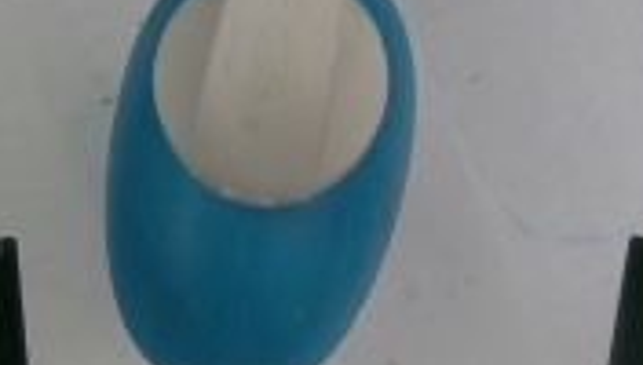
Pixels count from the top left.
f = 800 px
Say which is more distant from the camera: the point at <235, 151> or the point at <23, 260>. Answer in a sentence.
Of the point at <235, 151> and the point at <23, 260>, the one farther from the camera is the point at <23, 260>.

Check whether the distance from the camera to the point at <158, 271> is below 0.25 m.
yes

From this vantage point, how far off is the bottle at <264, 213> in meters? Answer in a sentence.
Looking through the camera, the bottle at <264, 213> is about 0.120 m away.

